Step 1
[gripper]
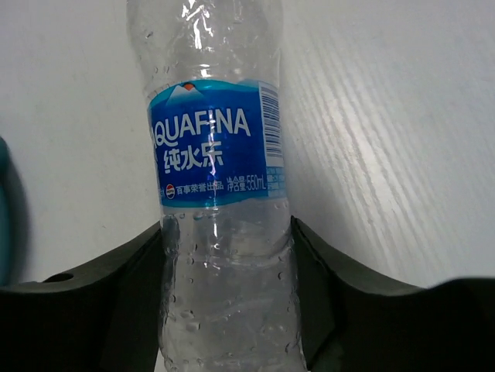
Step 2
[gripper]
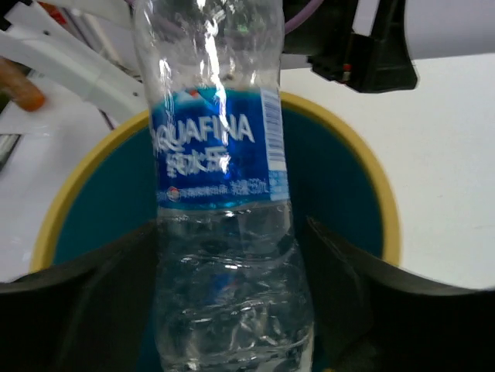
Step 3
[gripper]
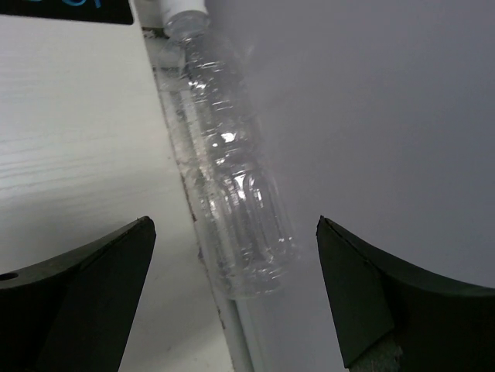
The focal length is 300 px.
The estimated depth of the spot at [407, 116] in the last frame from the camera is 14.3 cm.
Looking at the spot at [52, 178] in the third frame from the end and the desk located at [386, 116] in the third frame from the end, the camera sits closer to the desk located at [386, 116] in the third frame from the end.
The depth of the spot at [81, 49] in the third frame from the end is 20.5 cm.
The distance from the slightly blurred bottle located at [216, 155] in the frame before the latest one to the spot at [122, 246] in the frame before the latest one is 4.8 cm.
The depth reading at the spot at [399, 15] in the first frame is 15.9 cm.
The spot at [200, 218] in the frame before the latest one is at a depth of 11.8 cm.
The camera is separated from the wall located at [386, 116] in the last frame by 15.0 cm.
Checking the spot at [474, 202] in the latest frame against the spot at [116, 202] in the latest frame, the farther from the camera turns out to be the spot at [116, 202] in the latest frame.
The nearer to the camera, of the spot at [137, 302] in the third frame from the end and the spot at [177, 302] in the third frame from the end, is the spot at [137, 302] in the third frame from the end.
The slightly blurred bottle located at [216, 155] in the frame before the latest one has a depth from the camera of 11.9 cm.
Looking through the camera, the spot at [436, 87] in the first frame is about 15.6 cm away.
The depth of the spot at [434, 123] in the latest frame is 13.6 cm.
